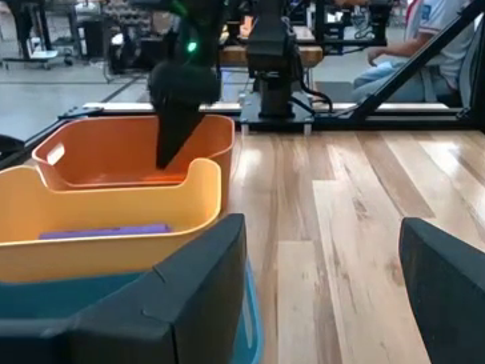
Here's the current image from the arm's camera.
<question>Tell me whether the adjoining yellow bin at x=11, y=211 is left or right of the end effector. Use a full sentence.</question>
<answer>To line up with the adjoining yellow bin at x=11, y=211, the gripper must shift left.</answer>
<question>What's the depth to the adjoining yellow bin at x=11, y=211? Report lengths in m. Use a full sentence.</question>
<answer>The adjoining yellow bin at x=11, y=211 lies at roughly 0.384 m from the camera.</answer>
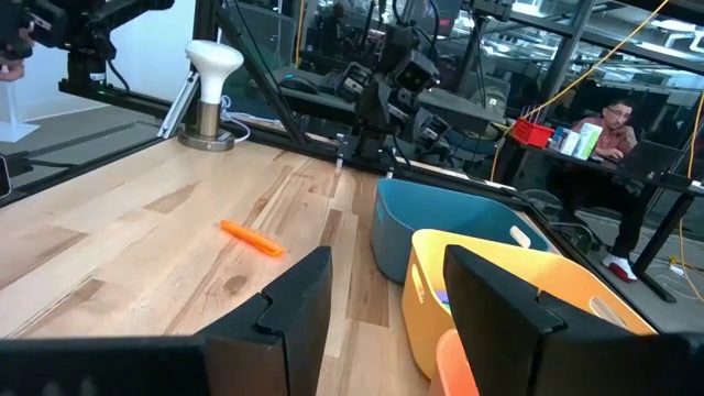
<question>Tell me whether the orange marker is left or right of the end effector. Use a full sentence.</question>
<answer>To line up with the orange marker, the gripper must shift left.</answer>
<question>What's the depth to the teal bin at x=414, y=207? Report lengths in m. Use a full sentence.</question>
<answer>The teal bin at x=414, y=207 lies at roughly 0.506 m from the camera.</answer>
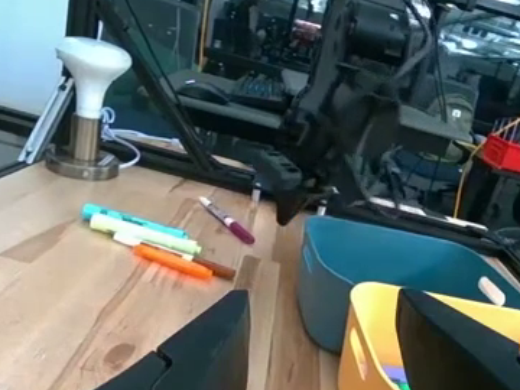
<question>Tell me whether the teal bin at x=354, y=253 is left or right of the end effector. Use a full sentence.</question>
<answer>To line up with the teal bin, the gripper must shift right.</answer>
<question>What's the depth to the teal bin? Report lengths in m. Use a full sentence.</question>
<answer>The teal bin lies at roughly 0.510 m from the camera.</answer>
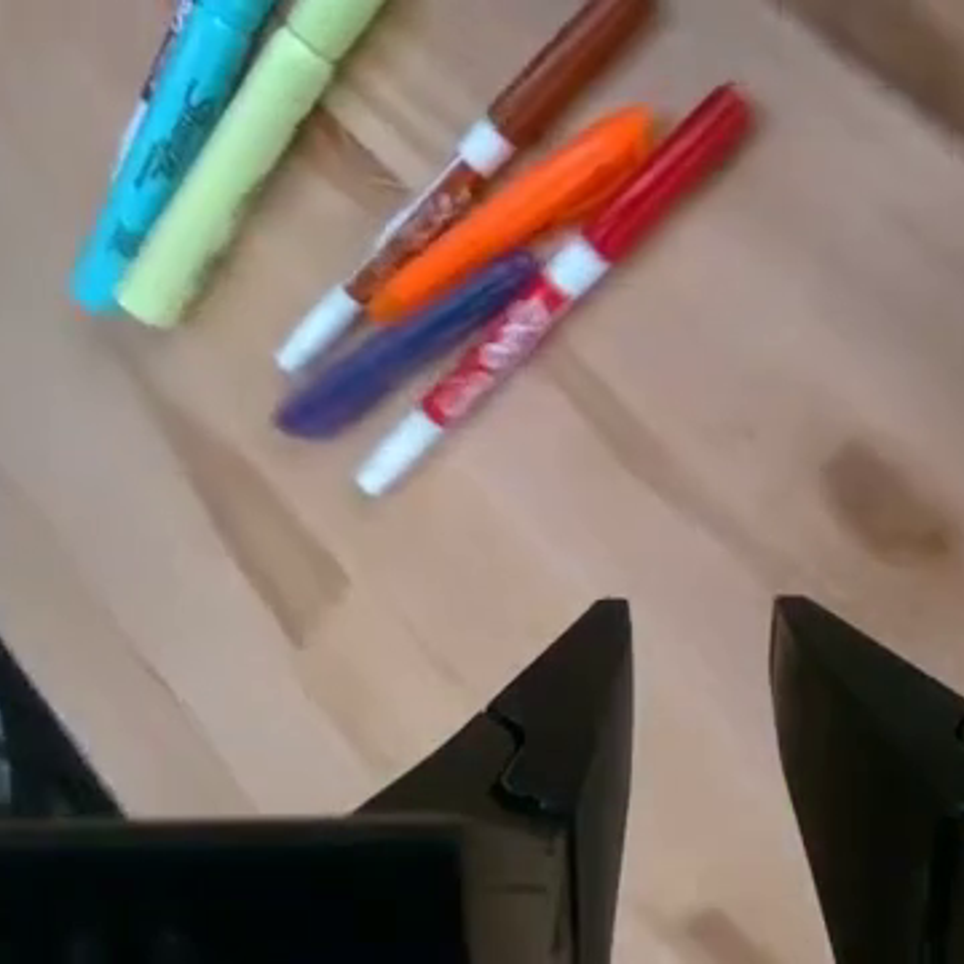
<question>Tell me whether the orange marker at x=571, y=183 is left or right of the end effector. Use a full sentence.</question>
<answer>To line up with the orange marker at x=571, y=183, the gripper must shift left.</answer>
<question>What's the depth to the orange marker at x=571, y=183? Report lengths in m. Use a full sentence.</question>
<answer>The orange marker at x=571, y=183 lies at roughly 0.201 m from the camera.</answer>
